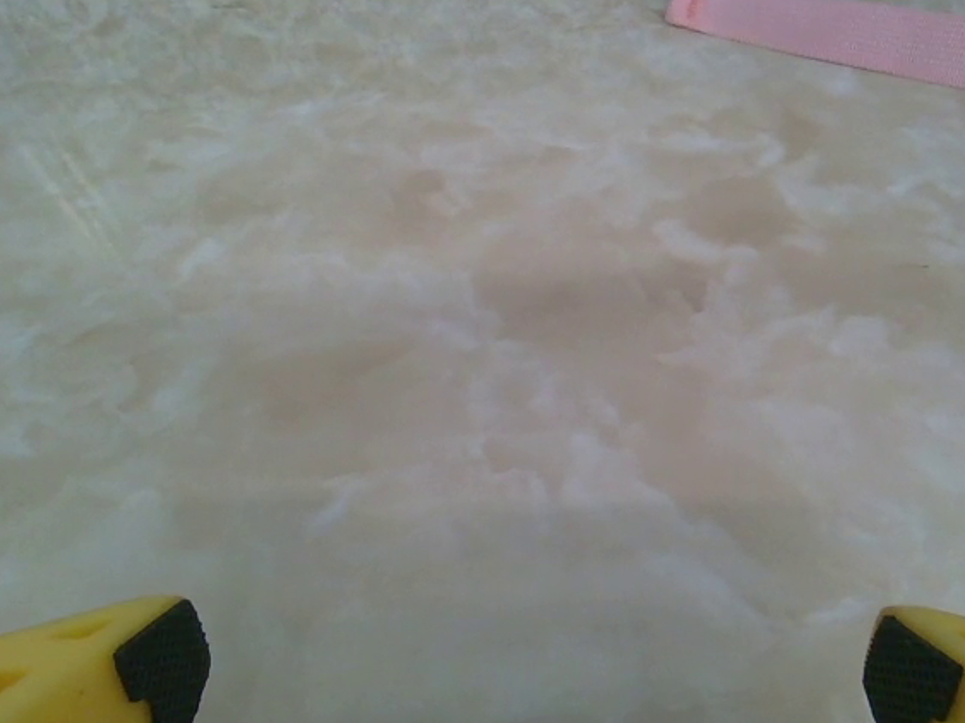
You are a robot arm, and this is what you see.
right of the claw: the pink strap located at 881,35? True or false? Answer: True
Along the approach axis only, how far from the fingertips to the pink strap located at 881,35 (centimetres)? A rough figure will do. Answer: 24
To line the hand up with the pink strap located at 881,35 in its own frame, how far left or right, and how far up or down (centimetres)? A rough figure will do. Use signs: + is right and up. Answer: [14, 8]
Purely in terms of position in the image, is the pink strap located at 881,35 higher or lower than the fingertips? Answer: Higher
